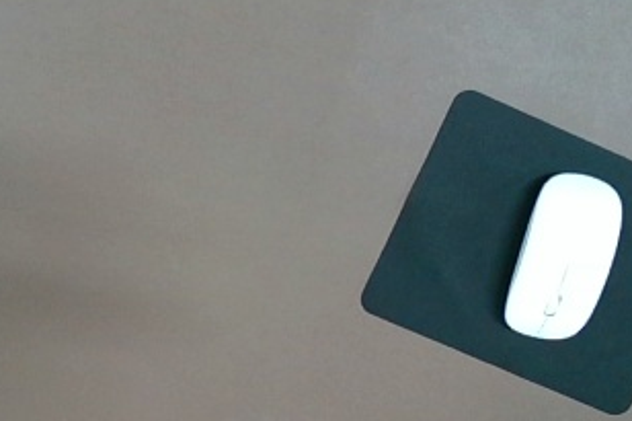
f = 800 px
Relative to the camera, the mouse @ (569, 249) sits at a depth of 20.0 inches.
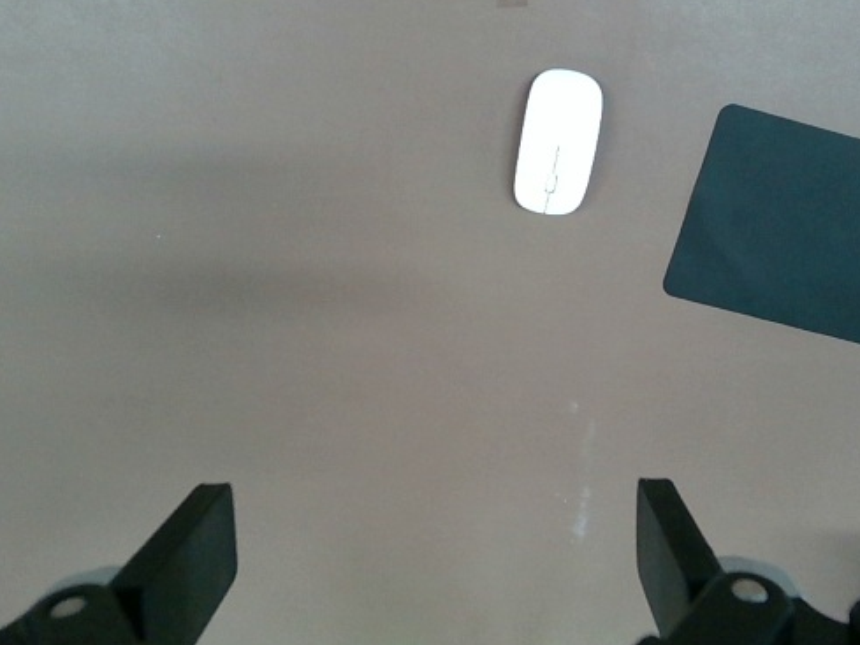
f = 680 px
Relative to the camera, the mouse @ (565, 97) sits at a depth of 20.3 inches.
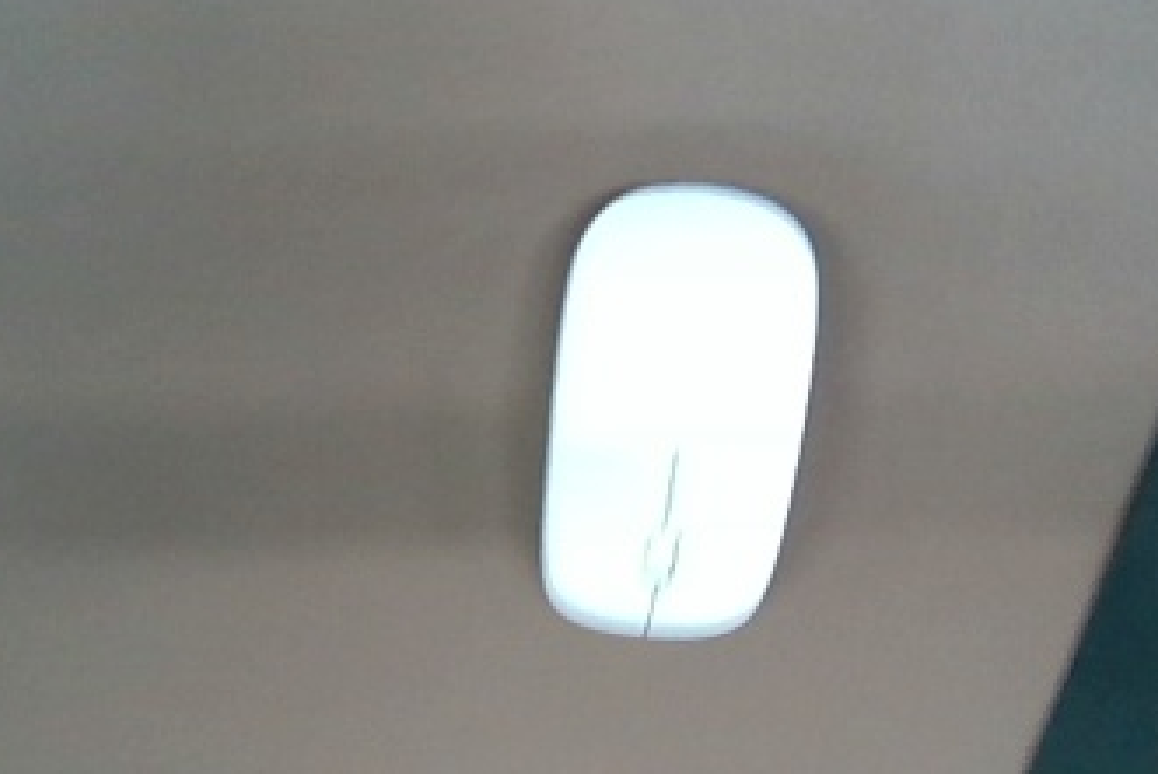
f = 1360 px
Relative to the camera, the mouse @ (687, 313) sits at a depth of 12.1 inches.
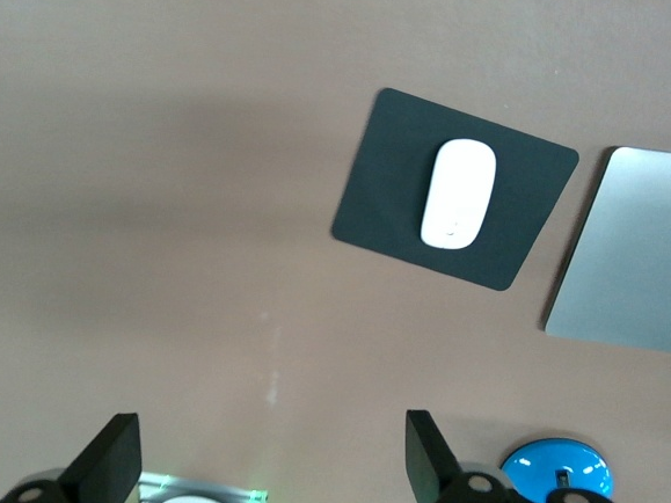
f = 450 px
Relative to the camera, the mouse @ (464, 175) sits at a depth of 16.6 inches.
